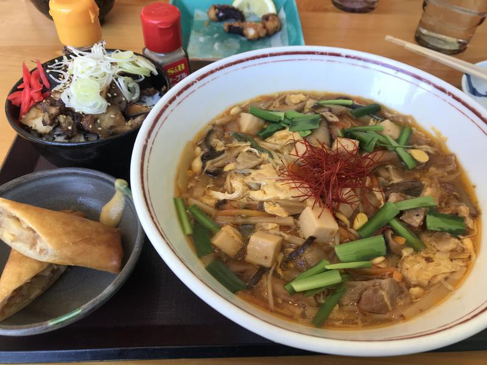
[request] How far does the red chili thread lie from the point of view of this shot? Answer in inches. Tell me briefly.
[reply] 11.4 inches, roughly.
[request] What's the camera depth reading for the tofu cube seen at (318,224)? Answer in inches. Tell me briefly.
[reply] Roughly 10.2 inches.
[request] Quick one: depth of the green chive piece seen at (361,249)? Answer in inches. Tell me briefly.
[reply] Looks like 10.2 inches.
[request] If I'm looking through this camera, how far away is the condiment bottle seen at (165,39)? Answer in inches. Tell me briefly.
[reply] Roughly 13.5 inches from the viewpoint.
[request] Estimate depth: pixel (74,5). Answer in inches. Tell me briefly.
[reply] About 12.6 inches from the camera.
